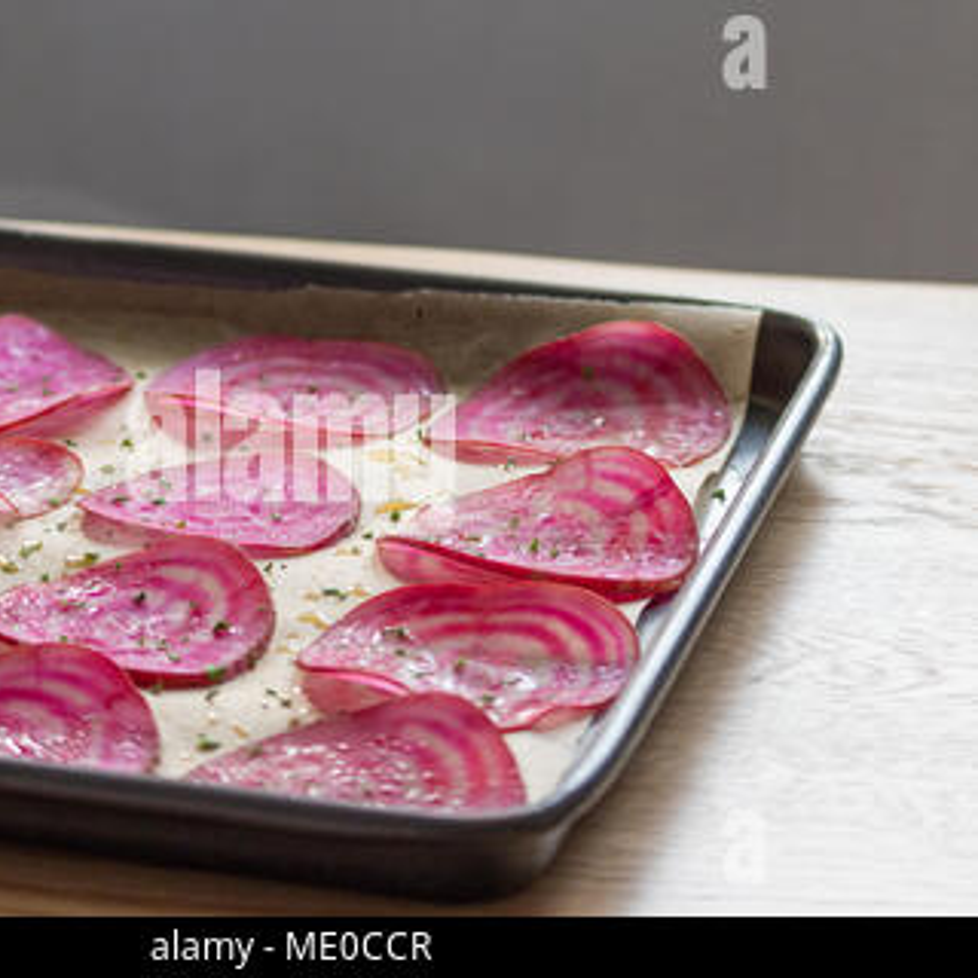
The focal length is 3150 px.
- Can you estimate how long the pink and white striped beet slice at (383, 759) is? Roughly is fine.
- 0.06 meters.
